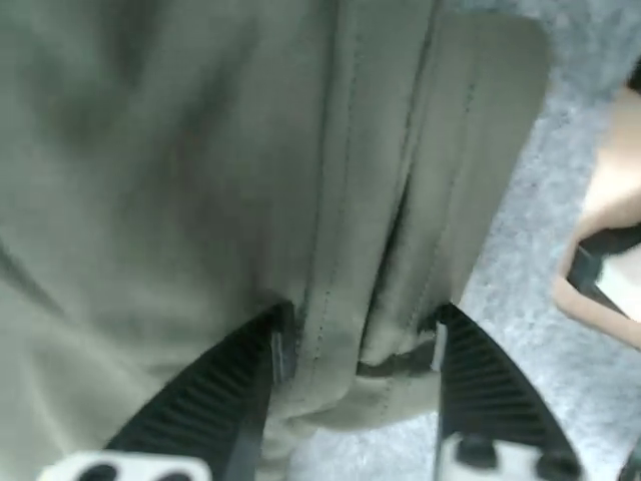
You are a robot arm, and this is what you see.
**How far back from the lens is the spot at pixel x=137, y=464, in millimeters?**
73 millimetres

**What is the distance between the spot at pixel x=96, y=79 and the spot at pixel x=584, y=392, measured point to point, in millimeters?**
171 millimetres

**the camera and the spot at pixel x=584, y=392 more than 280 millimetres apart?**
nope

**Please report the distance between the lens and the spot at pixel x=371, y=206. [millimeters]**
104 millimetres

**How far from the camera would you say the spot at pixel x=536, y=25 is, in millimeters?**
91 millimetres

**Could you estimate how far the spot at pixel x=615, y=64 is from the camera, in millimeters?**
97 millimetres

**How far is the spot at pixel x=96, y=79 from me, looking through this camera, in millimeters?**
87 millimetres

**Give the depth of the spot at pixel x=77, y=76 relative to the camera. [millimeters]**
87 millimetres

